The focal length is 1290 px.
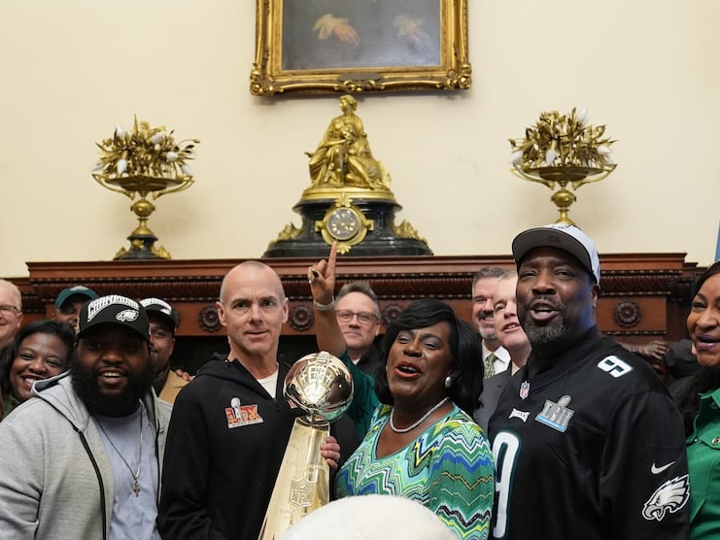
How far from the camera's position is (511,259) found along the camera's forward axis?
6476 millimetres

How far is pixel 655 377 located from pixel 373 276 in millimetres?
3486

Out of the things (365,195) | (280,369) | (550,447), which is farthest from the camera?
(365,195)

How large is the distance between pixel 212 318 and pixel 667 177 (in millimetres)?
2658

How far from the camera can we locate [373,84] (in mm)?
7356

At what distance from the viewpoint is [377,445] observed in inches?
123

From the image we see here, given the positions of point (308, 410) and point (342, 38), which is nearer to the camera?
point (308, 410)

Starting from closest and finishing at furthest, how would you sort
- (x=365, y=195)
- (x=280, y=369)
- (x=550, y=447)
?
(x=550, y=447) → (x=280, y=369) → (x=365, y=195)

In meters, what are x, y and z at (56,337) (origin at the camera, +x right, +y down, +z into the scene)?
(-0.96, 0.21, 4.06)

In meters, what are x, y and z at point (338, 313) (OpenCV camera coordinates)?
(-0.07, 0.15, 4.50)

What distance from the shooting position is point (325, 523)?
2.06 m

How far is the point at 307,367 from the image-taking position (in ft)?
11.3

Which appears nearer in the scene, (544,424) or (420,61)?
(544,424)

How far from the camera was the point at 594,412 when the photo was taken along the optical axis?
9.53ft

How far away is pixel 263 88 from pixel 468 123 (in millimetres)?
1183

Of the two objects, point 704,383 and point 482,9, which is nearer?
point 704,383

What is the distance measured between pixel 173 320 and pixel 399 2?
12.3 ft

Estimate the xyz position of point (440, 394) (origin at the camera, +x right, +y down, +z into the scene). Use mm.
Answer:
(195, 301, 3099)

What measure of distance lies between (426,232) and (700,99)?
1696 mm

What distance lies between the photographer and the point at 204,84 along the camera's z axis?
7550 mm

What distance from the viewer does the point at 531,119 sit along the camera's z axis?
7.34m

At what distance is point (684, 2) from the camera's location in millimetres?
7320

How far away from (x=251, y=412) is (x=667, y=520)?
1.27 metres
